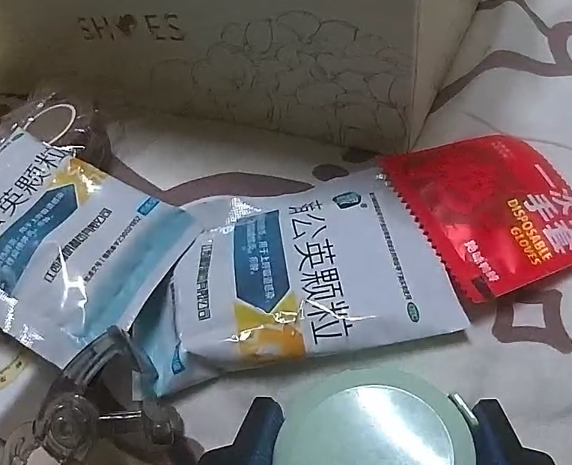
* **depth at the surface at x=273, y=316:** 12 cm.
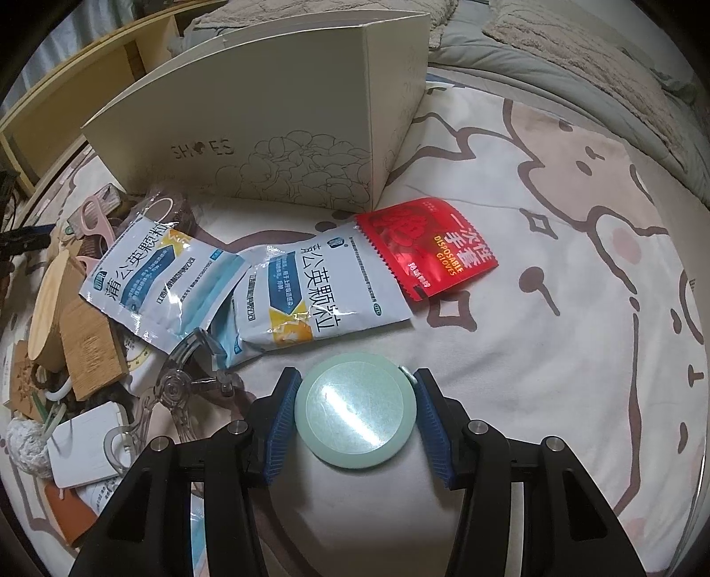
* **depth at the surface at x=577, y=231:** 16 cm.
